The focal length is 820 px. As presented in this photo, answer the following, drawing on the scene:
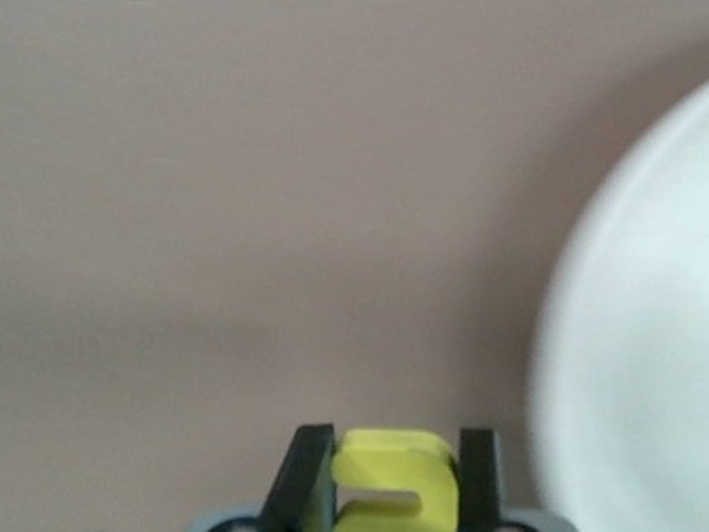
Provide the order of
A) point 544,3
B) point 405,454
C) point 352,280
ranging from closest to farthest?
1. point 405,454
2. point 544,3
3. point 352,280

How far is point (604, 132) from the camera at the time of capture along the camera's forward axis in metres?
0.221

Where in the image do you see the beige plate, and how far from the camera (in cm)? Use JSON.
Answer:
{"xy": [619, 306], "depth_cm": 22.6}

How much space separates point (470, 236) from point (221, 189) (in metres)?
0.070

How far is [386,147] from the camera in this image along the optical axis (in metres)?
0.225

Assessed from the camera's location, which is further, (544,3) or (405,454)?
(544,3)

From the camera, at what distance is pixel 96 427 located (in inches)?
9.77

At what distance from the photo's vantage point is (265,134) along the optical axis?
0.225 m

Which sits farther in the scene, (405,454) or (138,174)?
(138,174)

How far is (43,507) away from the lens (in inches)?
10.03

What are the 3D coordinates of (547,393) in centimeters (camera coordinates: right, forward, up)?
(5.1, 21.8, -3.4)

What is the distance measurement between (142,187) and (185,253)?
2.1cm

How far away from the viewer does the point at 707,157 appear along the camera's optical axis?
0.700ft

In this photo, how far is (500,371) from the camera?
0.784 feet

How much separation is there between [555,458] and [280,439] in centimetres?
7.9

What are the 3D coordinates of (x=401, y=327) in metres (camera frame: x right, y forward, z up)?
(0.014, 0.237, -0.017)

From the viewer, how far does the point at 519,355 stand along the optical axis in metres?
0.238

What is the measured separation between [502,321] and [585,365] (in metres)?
0.026
